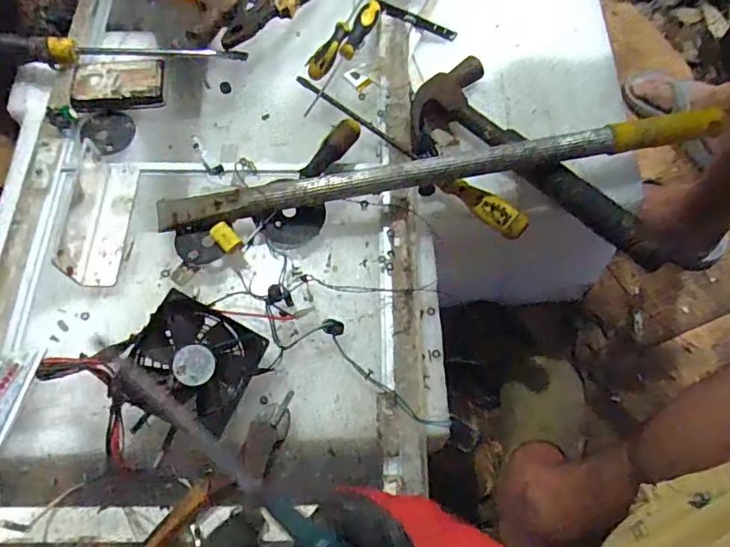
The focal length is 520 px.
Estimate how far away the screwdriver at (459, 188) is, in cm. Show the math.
Opposite edges: (296, 79), (524, 231)
Actual size across the line of sight ≈ 28.3 cm
Size in the image = √((524 - 296)² + (231 - 79)²) = 274 px
Depth = focal length × actual size / size in the image = 520 × 28.3 / 274 = 53.7 cm
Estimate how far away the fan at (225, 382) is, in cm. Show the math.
Opposite edges: (153, 313), (243, 394)
Actual size across the line of sight ≈ 10.0 cm
Size in the image = √((243 - 153)² + (394 - 313)²) = 121 px
Depth = focal length × actual size / size in the image = 520 × 10.0 / 121 = 43.0 cm
